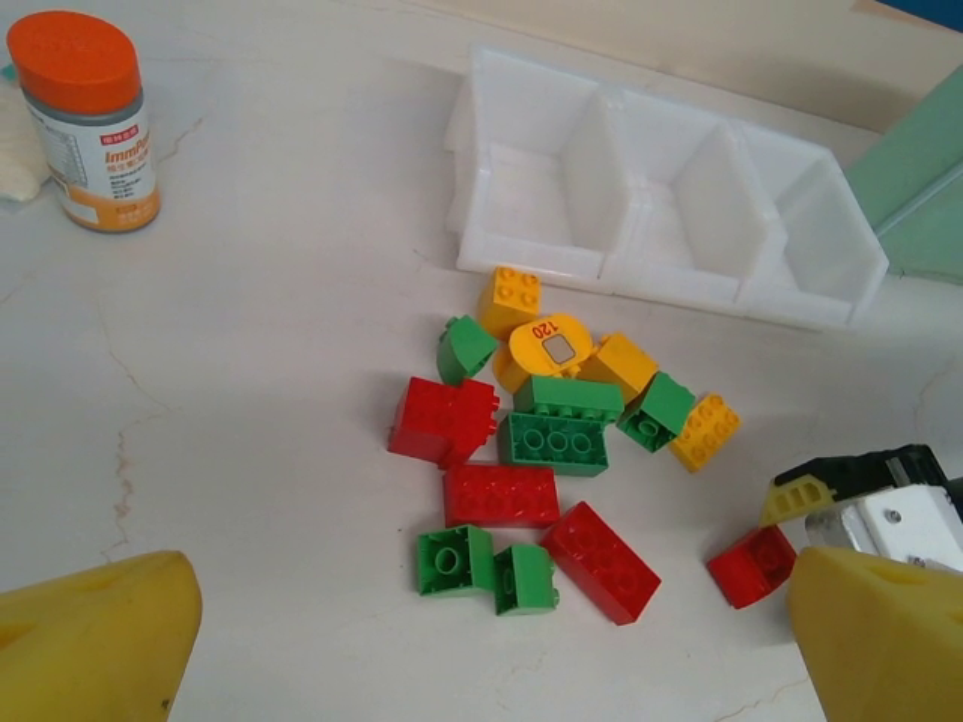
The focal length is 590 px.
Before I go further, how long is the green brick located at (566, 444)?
6.9 centimetres
